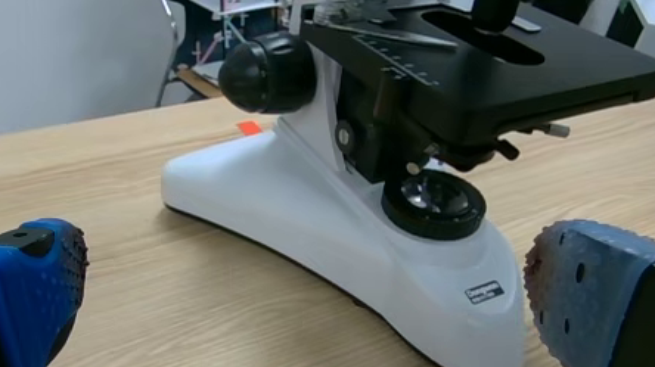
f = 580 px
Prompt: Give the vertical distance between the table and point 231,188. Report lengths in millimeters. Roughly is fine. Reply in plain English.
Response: Measured up from the table, point 231,188 is at 49 millimeters.

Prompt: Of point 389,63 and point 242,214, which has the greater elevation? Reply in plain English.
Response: The one that's higher is point 389,63.

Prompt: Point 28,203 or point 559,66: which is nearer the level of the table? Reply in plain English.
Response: Of point 28,203 and point 559,66, point 28,203 is lower.

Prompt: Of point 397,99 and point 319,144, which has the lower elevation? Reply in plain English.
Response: Of point 397,99 and point 319,144, point 319,144 is lower.

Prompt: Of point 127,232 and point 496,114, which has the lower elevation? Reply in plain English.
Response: Of point 127,232 and point 496,114, point 127,232 is lower.

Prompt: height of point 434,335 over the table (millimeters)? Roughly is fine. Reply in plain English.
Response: Relative to the table, the height of point 434,335 is 34 millimeters.

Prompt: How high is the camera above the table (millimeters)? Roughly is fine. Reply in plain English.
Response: The lens's height over the table is 285 millimeters.

